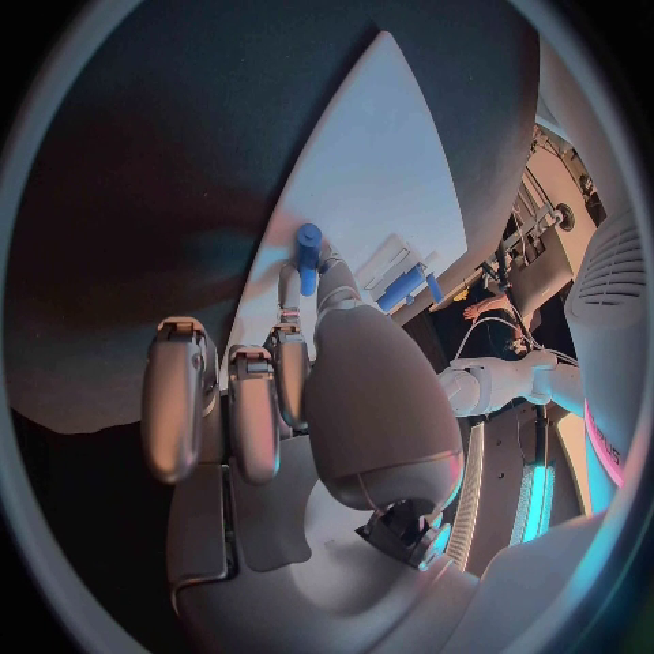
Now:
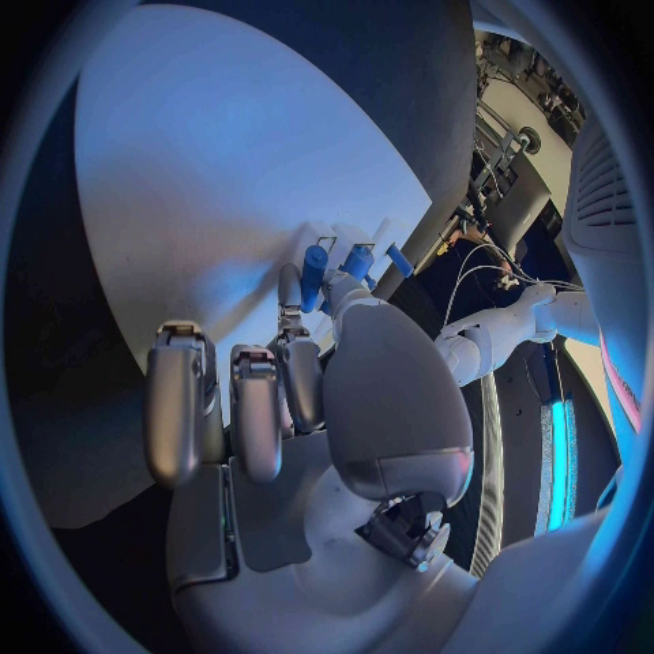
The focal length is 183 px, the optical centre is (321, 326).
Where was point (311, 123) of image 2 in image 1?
[425, 175]
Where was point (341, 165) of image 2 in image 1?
[427, 205]
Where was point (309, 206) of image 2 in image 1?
[402, 223]
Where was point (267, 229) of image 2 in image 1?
[376, 227]
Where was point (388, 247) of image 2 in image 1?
[429, 274]
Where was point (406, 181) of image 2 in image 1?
[456, 228]
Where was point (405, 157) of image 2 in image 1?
[461, 210]
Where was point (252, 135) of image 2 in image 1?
[400, 169]
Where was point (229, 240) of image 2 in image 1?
[357, 222]
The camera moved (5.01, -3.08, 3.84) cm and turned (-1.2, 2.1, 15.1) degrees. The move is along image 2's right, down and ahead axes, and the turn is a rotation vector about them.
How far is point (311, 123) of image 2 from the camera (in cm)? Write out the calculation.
In image 1: (425, 175)
Lens distortion: too large to triangulate
Depth ≈ 6.4 cm
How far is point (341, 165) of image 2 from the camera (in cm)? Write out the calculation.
In image 1: (427, 205)
Lens distortion: too large to triangulate
Depth ≈ 9.4 cm
